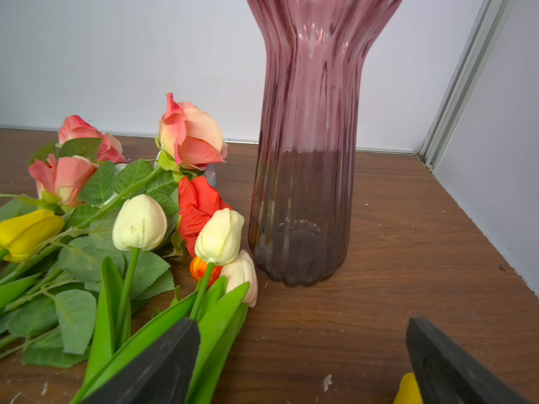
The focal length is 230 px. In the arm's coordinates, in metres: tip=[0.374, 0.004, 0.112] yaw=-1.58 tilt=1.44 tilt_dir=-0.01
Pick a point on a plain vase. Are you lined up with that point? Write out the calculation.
Plain vase: pixel (306, 210)
Going straight down, the gripper lands: below the image
Error right in the image ≈ 0.005 m
Error up in the image ≈ 0.092 m
Image right, in the arm's axes = (cos(yaw), sin(yaw)) = (cos(-1.58), sin(-1.58)) = (-0.009, -1.000)
Image up, in the arm's axes = (-sin(yaw), cos(yaw)) = (1.000, -0.009)
Move = error right × image right + error up × image up = 0.005 × (-0.009, -1.000) + 0.092 × (1.000, -0.009) = (0.092, -0.006) m
Target = tip + move = (0.374, 0.004) + (0.092, -0.006) = (0.466, -0.002) m
Length of the move = √(0.092² + (-0.006)²) = 0.092 m
Lined up (within 0.02 m)? 0.092 ≥ 0.02, so no
